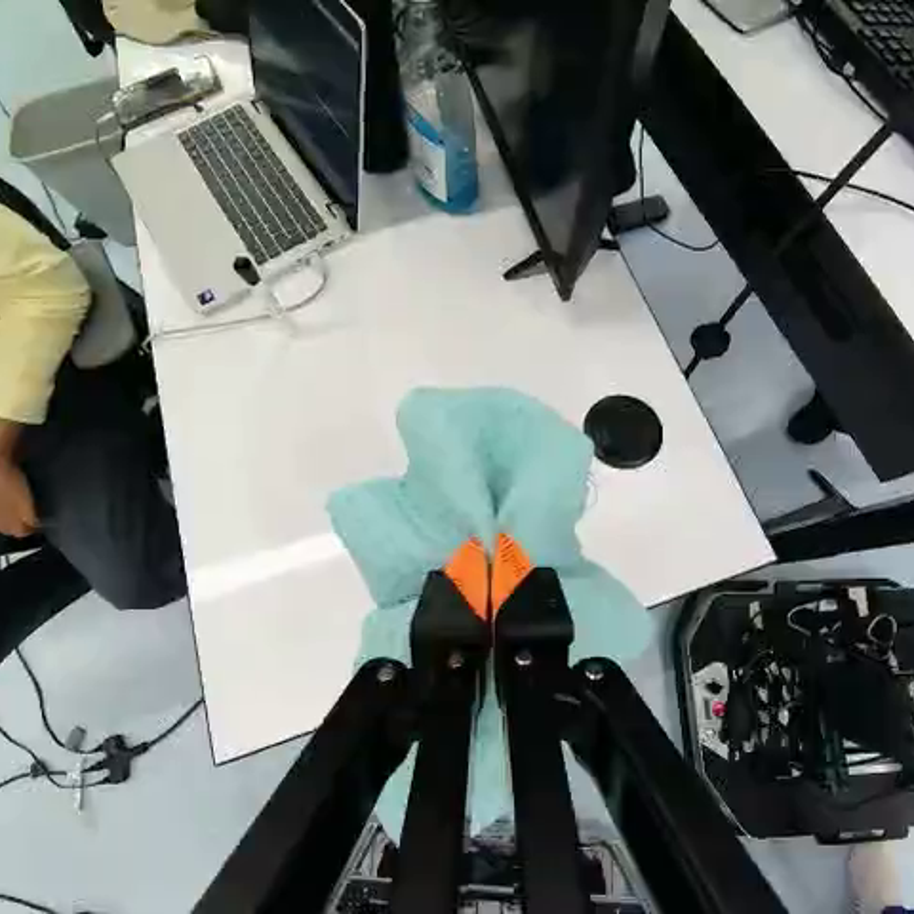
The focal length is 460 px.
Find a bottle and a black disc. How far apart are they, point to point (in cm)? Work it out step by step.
Bottle: pixel (444, 145), depth ≈ 51.9 cm
Black disc: pixel (623, 435), depth ≈ 52.0 cm
Gap in the image plane ≈ 38.9 cm
Depth gap = 52.0 − 51.9 = 0.1 cm
Distance = √(gap in the image plane² + depth gap²) = √(38.9² + 0.1²) = 38.9 cm
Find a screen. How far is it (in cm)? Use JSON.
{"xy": [568, 124], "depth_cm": 38.2}
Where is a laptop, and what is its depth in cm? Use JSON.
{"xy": [254, 179], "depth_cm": 61.3}
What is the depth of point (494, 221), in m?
0.607
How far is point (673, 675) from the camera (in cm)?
115.4
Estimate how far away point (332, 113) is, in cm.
51.8
